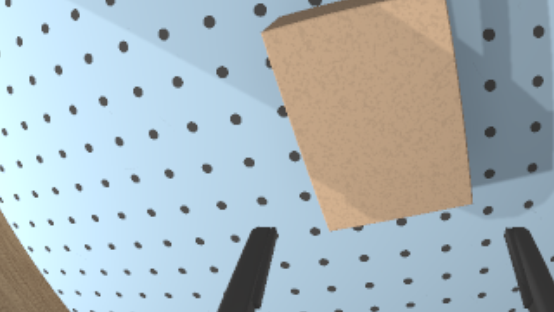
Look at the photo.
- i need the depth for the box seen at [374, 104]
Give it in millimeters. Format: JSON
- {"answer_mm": 181}
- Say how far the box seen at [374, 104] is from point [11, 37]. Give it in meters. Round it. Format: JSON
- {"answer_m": 0.27}
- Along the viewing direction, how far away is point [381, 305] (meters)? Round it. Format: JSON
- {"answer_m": 0.31}
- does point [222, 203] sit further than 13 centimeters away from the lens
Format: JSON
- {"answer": true}
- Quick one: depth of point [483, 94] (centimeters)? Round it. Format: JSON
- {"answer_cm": 21}
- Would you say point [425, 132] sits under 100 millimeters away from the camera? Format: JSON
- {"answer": false}
